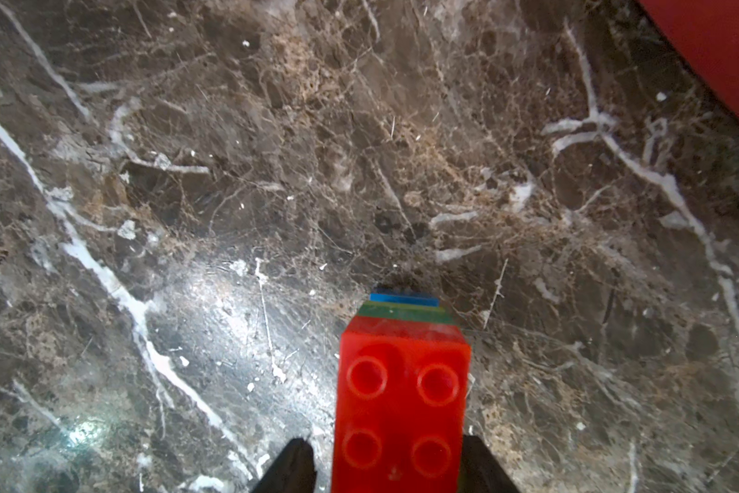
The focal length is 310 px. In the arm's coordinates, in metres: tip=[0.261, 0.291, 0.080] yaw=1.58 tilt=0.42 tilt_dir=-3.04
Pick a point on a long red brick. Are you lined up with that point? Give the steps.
Long red brick: pixel (398, 480)
Spot straight below the gripper: (386, 453)
Gap right in the image ≈ 0.004 m
Gap up in the image ≈ 0.007 m, ignoring height (the point only appears below the landing spot because of the viewpoint)
Image right, in the arm's axes = (cos(yaw), sin(yaw)) = (cos(1.58), sin(1.58)) = (-0.009, 1.000)
Image up, in the arm's axes = (-sin(yaw), cos(yaw)) = (-1.000, -0.009)
Move = gap right × image right + gap up × image up = 0.004 × (-0.009, 1.000) + 0.007 × (-1.000, -0.009) = (-0.007, 0.004) m
Target = tip + move = (0.261, 0.291) + (-0.007, 0.004) = (0.254, 0.295) m
Length of the move = √((-0.007)² + 0.004²) = 0.008 m
Lined up (within 0.02 m)? 0.008 < 0.02, so yes
